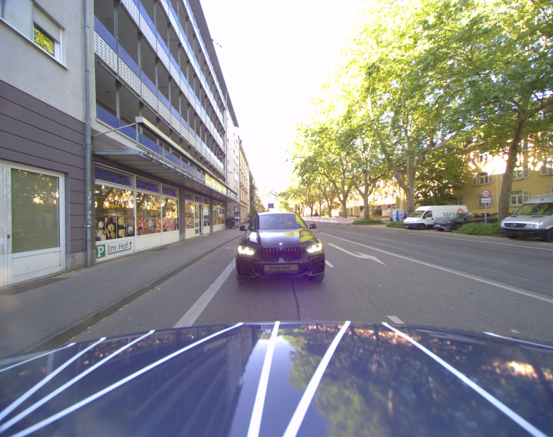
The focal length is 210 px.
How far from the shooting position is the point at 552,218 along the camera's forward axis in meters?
10.7

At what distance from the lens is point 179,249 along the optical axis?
991cm

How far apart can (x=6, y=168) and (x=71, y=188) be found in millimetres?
1279

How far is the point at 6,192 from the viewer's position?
4.10 m

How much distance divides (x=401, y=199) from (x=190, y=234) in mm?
43420

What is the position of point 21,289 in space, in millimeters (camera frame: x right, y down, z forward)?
(-5211, 1450, 4309)

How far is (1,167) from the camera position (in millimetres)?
3923

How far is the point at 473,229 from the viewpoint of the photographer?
14.8 m

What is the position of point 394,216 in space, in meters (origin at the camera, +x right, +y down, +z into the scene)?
(16.64, -0.28, 29.11)

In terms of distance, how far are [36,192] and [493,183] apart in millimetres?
38719

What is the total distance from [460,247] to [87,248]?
14401 millimetres

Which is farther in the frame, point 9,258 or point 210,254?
point 210,254

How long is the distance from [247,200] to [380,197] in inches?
1285

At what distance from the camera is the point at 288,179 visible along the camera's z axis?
74.8 meters

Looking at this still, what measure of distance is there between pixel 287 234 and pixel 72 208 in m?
5.51

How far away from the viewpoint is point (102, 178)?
752 cm

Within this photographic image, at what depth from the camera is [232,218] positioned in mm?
24309

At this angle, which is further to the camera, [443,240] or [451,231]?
[451,231]

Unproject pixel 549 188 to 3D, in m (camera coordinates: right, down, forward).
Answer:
(27.19, -2.93, 20.50)

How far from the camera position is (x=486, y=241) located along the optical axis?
12432 mm

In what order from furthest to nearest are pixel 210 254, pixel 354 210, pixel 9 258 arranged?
pixel 354 210 → pixel 210 254 → pixel 9 258

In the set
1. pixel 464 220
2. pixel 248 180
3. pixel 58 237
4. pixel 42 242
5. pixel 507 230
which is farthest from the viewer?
pixel 248 180
